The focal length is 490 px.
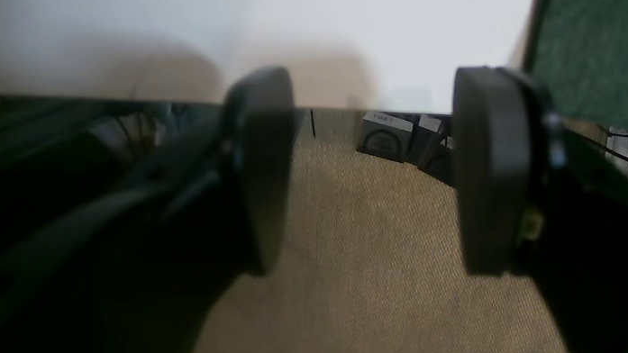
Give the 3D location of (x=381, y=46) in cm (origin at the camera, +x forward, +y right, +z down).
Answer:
(13.9, 2.0, -3.8)

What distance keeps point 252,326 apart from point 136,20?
3.791ft

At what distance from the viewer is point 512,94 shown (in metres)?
0.083

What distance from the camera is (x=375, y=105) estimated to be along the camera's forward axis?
14.7 cm

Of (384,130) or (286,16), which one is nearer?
(286,16)

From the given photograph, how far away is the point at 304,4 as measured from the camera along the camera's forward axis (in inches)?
5.55

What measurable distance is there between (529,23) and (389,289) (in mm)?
1018

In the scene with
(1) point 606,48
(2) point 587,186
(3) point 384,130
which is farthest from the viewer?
(3) point 384,130

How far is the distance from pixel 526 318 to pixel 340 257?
421mm

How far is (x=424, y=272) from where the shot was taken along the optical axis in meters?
1.055

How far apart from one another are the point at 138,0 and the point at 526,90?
0.123m

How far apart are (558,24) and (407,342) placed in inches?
43.60

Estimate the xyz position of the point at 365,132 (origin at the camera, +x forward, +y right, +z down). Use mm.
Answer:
(948, 102, -86)

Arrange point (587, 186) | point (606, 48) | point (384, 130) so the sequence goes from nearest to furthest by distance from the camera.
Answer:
point (587, 186) → point (606, 48) → point (384, 130)

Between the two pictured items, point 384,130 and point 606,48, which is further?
point 384,130

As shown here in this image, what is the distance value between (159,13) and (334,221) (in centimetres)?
92.8

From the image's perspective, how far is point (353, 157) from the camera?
1.000m

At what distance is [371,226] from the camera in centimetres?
104.8

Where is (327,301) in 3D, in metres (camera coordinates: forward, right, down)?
(1.152, 0.036, 0.279)

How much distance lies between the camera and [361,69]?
5.67 inches

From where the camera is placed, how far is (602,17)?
0.119m

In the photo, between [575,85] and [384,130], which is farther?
[384,130]

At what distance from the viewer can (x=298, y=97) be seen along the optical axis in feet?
0.498
